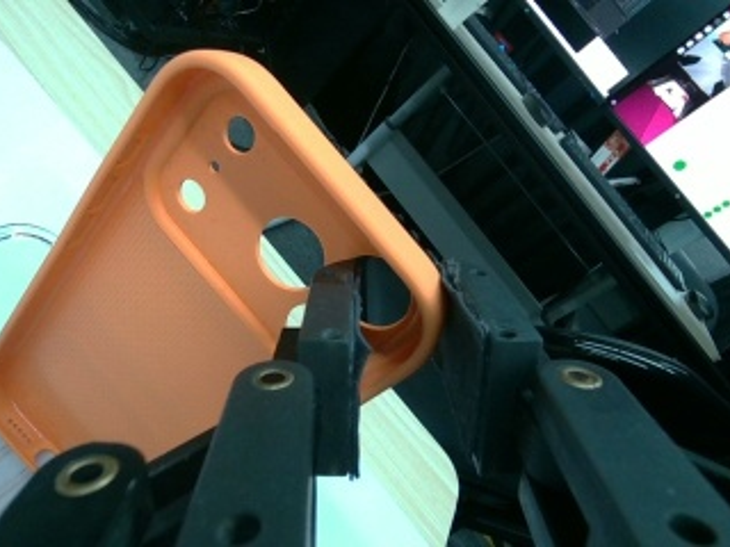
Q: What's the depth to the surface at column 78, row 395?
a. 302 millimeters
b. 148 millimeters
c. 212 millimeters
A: b
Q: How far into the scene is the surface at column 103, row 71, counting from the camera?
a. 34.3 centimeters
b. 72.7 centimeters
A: a
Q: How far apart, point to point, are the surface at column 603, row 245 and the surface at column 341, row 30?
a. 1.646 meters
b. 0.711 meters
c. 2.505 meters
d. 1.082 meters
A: d
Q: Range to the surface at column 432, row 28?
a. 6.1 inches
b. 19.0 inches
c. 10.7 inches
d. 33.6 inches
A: d
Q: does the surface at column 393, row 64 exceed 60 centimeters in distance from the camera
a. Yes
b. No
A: a
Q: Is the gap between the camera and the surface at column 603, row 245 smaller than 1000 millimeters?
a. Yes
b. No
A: a
